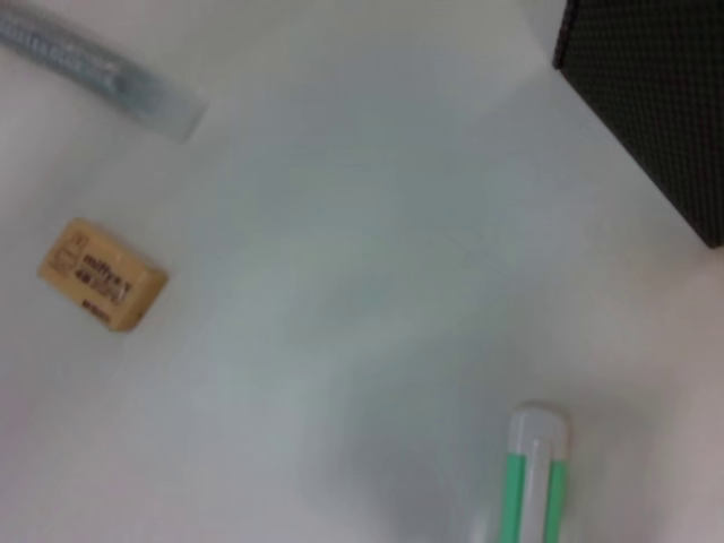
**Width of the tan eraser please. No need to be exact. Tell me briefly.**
1 inch or so.

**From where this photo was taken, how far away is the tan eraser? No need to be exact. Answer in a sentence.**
I'd say 8 inches.

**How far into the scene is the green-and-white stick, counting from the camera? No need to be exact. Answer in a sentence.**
I'd say 7 inches.

